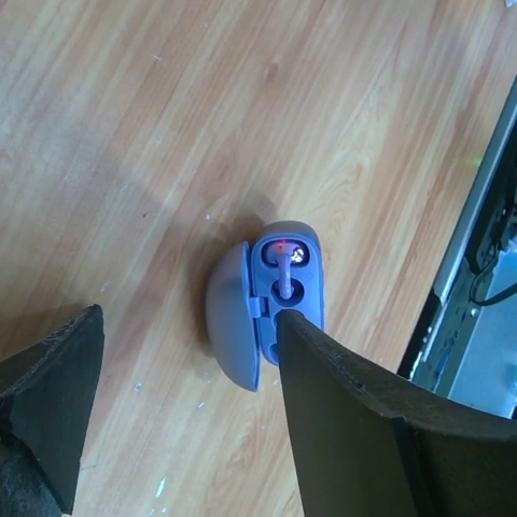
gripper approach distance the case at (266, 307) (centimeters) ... 1.6
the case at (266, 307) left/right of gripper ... right
